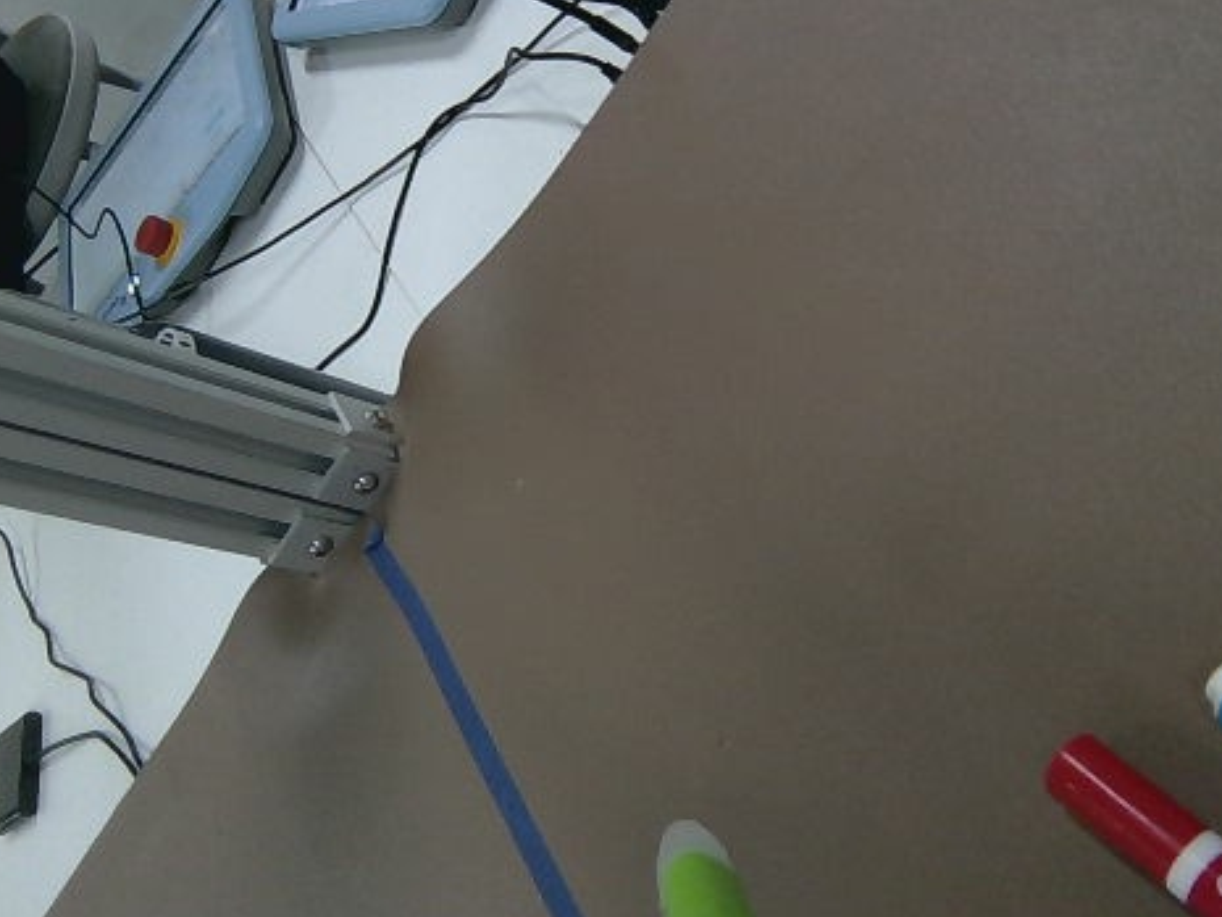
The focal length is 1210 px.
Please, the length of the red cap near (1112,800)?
about 2.9 centimetres
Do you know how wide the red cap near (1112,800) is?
about 1.5 centimetres
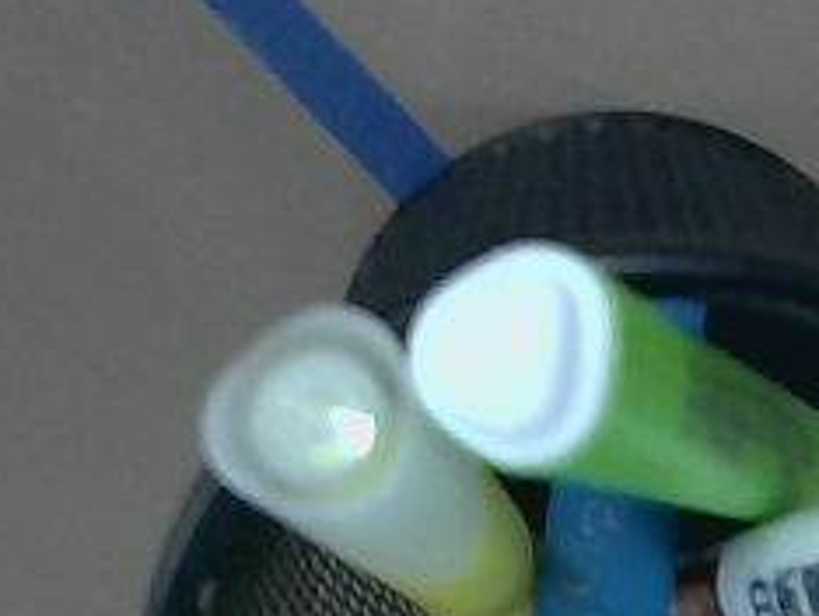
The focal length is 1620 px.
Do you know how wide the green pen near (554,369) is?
about 1.4 centimetres
